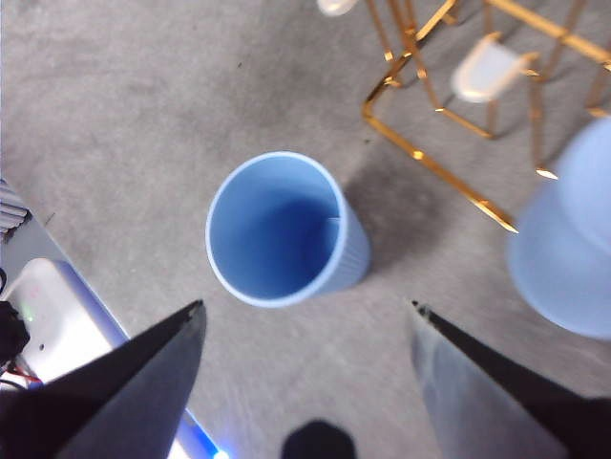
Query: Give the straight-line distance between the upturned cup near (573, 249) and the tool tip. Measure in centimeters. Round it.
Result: About 10 cm
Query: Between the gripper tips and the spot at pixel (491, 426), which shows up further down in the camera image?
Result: The spot at pixel (491, 426)
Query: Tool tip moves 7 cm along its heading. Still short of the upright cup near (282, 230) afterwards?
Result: Yep
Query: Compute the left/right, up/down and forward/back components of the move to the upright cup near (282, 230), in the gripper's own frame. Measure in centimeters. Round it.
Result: Left 2 cm, then down 4 cm, then forward 16 cm
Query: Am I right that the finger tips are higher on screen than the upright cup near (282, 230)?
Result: Nope
